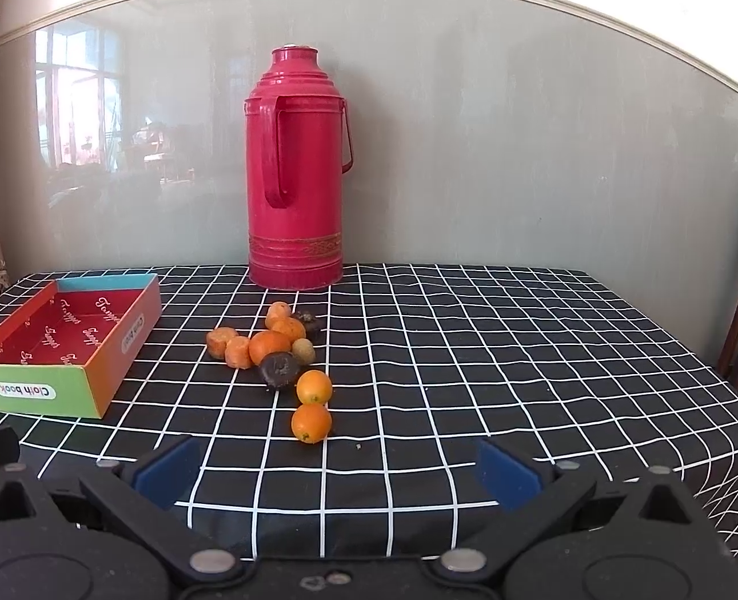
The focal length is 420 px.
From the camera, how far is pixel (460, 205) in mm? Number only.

738

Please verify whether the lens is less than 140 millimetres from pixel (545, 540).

Yes.

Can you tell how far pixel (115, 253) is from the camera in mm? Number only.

706

